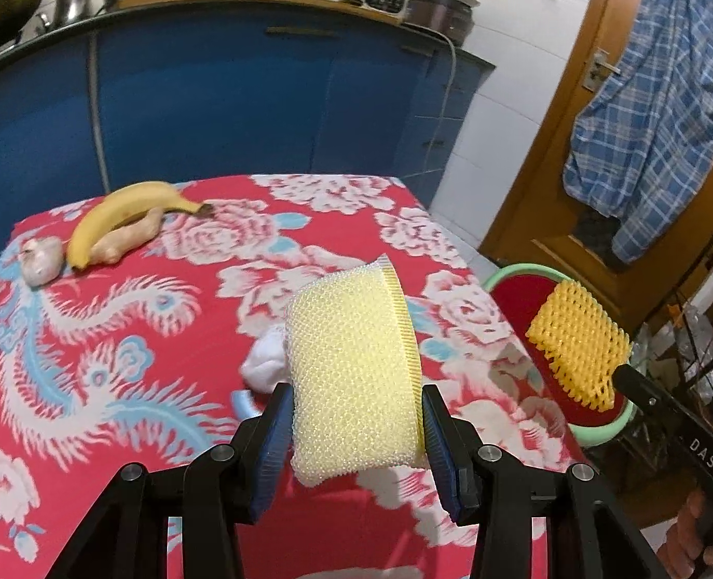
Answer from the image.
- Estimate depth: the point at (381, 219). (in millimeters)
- I'd estimate 362 millimeters.
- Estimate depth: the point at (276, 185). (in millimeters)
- I'd estimate 372 millimeters.
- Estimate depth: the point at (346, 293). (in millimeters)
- I'd estimate 135 millimeters.
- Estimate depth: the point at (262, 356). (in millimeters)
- I'd estimate 158 millimeters.
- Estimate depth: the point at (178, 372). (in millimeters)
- I'd estimate 186 millimeters.
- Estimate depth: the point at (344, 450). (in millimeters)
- I'd estimate 105 millimeters.
